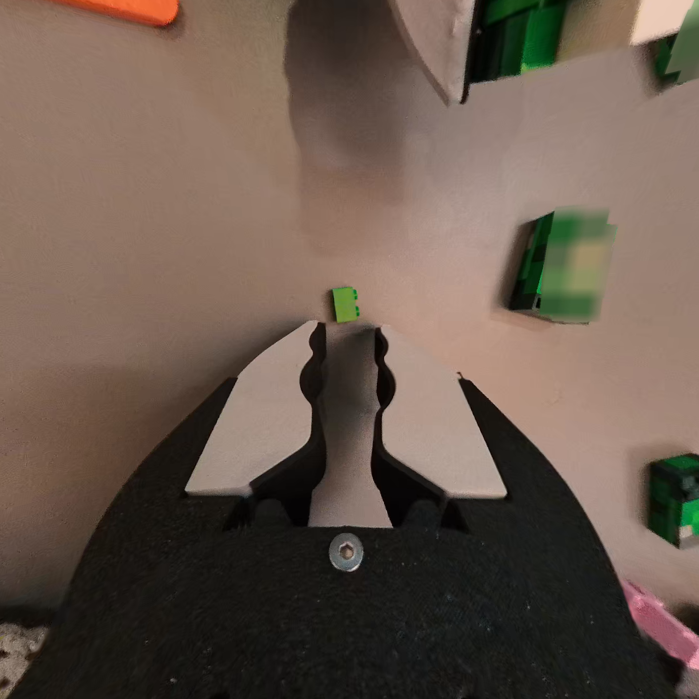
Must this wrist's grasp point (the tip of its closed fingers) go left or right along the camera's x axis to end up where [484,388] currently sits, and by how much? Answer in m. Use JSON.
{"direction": "right", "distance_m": 0.075}

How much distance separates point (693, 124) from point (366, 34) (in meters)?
0.177

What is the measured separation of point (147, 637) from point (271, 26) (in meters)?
0.195

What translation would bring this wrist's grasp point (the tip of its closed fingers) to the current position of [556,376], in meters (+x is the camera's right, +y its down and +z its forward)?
(0.118, 0.025, 0.024)

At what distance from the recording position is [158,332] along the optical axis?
0.448ft

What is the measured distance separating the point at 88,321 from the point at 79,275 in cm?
2.0

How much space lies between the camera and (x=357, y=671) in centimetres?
3.8

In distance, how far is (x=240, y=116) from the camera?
0.419ft

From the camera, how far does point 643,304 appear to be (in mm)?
167

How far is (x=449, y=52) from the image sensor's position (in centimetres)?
7.5

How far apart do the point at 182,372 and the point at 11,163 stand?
106mm

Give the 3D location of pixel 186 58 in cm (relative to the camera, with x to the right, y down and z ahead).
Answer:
(-6.8, -12.1, 12.2)

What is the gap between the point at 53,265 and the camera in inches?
4.98

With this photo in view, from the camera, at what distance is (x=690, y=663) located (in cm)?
15.7

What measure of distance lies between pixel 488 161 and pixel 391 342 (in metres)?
0.110

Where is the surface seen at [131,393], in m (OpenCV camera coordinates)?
(-0.103, 0.021, 0.139)

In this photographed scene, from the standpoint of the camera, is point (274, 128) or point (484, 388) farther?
point (484, 388)

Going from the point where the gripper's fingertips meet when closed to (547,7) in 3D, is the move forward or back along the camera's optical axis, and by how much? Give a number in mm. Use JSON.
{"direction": "back", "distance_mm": 84}

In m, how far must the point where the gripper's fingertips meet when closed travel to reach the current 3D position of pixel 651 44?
0.206

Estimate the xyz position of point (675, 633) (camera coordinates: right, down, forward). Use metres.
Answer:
(0.184, 0.160, 0.165)

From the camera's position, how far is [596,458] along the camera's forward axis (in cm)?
17.9

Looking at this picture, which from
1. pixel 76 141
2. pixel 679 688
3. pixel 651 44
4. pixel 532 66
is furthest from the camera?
pixel 679 688

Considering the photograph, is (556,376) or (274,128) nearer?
(274,128)

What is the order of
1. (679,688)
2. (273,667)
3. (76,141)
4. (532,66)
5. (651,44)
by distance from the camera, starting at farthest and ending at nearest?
(679,688) → (651,44) → (76,141) → (532,66) → (273,667)

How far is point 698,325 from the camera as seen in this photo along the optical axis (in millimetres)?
174

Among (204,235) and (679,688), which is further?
(679,688)

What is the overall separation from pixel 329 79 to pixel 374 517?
218 millimetres
